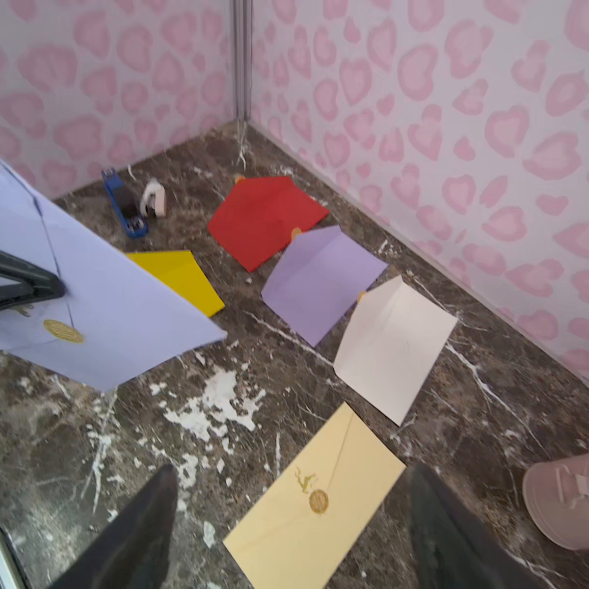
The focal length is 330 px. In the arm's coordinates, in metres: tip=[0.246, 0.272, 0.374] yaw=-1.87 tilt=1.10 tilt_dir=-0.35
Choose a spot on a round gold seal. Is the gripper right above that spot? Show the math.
Round gold seal: at (318, 499)
Where the gripper would land: (258, 536)
Offset right in the image ≈ 0.073 m
Offset up in the image ≈ 0.036 m
Image right, in the arm's axes = (cos(yaw), sin(yaw)) = (cos(-1.87), sin(-1.87)) = (-0.295, -0.956)
Image up, in the arm's axes = (-sin(yaw), cos(yaw)) = (0.956, -0.295)
Move = offset right · image right + offset up · image up = 0.073 · (-0.295, -0.956) + 0.036 · (0.956, -0.295) = (0.013, -0.080) m
Target = tip + move = (0.246, 0.272) + (0.013, -0.080) = (0.259, 0.192) m
Distance to move = √(0.013² + (-0.080)²) = 0.081 m
Lined up (within 0.02 m)? 0.081 ≥ 0.02, so no
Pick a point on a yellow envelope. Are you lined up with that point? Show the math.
Yellow envelope: at (292, 538)
Where the gripper would land: (258, 536)
Offset right in the image ≈ 0.040 m
Offset up in the image ≈ -0.002 m
Image right, in the arm's axes = (cos(yaw), sin(yaw)) = (cos(-1.87), sin(-1.87)) = (-0.295, -0.956)
Image up, in the arm's axes = (-sin(yaw), cos(yaw)) = (0.956, -0.295)
Move = offset right · image right + offset up · image up = 0.040 · (-0.295, -0.956) + (-0.002) · (0.956, -0.295) = (-0.014, -0.038) m
Target = tip + move = (0.246, 0.272) + (-0.014, -0.038) = (0.232, 0.234) m
Distance to move = √((-0.014)² + (-0.038)²) = 0.040 m
Lined up (within 0.02 m)? 0.040 ≥ 0.02, so no
